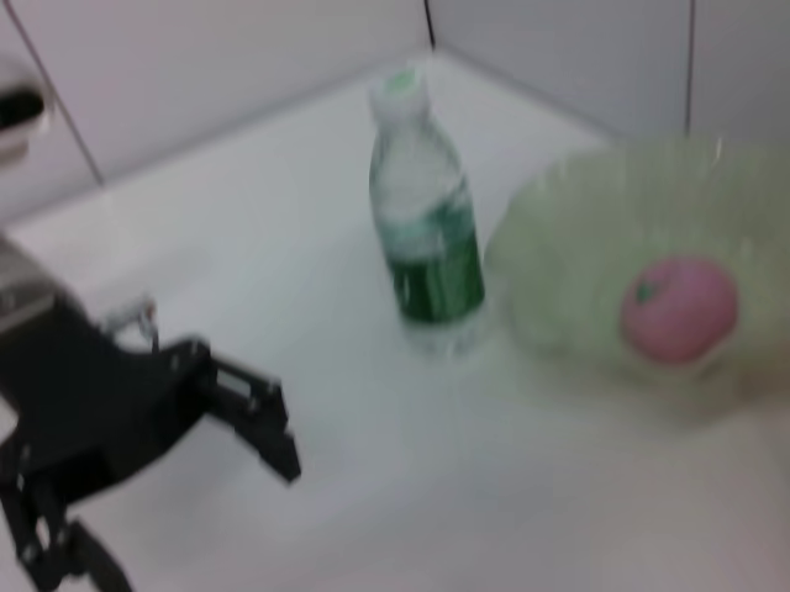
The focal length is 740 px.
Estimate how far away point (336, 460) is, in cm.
44.7
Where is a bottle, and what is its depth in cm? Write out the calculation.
Pixel: (425, 234)
Edge pixels: (385, 78), (454, 321)
Apparent size = sqrt((454 - 385)^2 + (321 - 78)^2) = 253 px
True size: about 15.4 cm
Depth = focal length * true size / apparent size = 740 * 15.4 / 253 = 45.0 cm
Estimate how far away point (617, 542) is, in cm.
37.0
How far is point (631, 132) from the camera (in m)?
0.624
